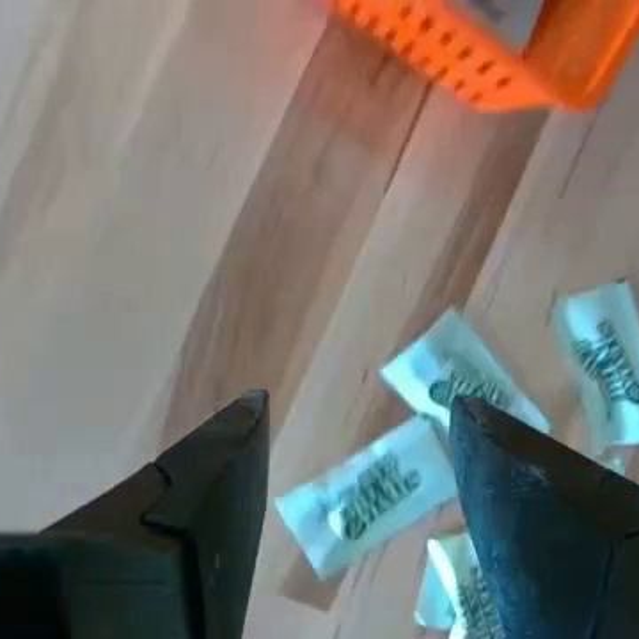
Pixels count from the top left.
Q: After mirroring the image top-to-bottom, is the pale sweetener packet at (599, 327) on the left or right side?
A: Right.
Q: Excluding the object nearer the left edge of the view, which one remains, the white packet at (350, 508) or the pale sweetener packet at (599, 327)?
A: The pale sweetener packet.
Q: Compared with the white packet at (350, 508), does the pale sweetener packet at (599, 327) have more room between it and the photo's bottom edge?
A: Yes.
Q: To move the bright-orange plastic bin at (551, 82) farther from the middle of the picture, which way would it have to go, right or left?
A: Right.
